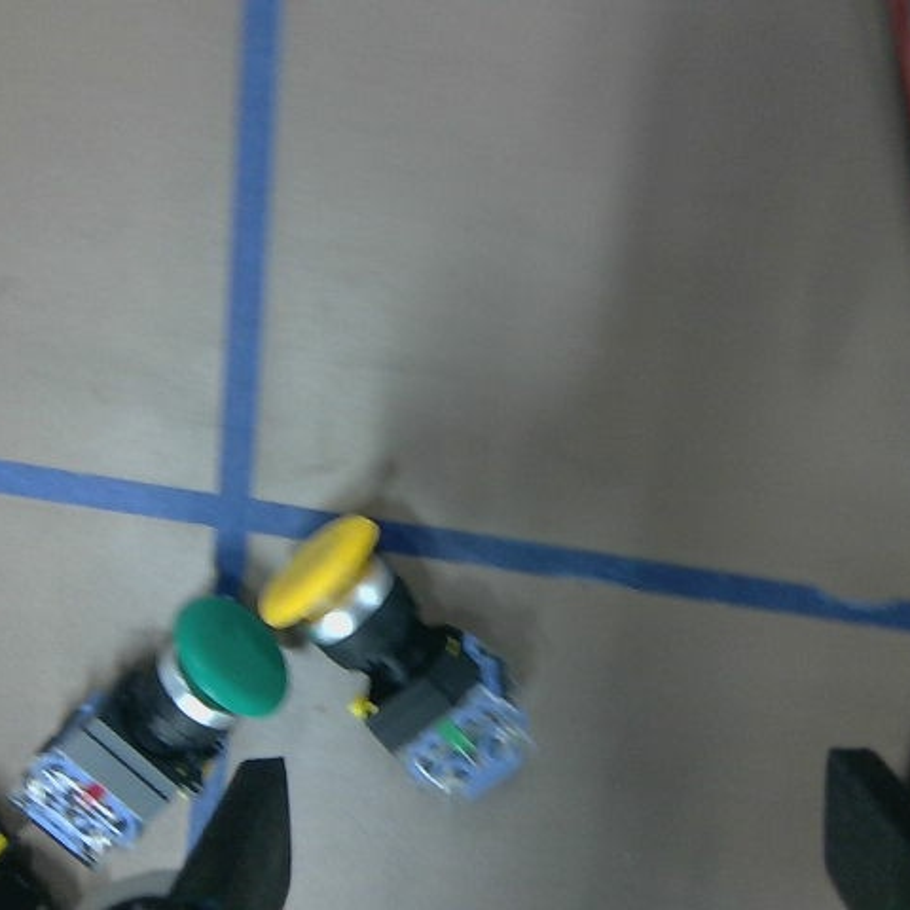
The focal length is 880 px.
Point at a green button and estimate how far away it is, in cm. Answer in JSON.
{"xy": [230, 655], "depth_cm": 23.5}
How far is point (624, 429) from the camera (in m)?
0.254
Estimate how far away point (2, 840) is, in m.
0.272
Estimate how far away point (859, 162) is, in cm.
23.9
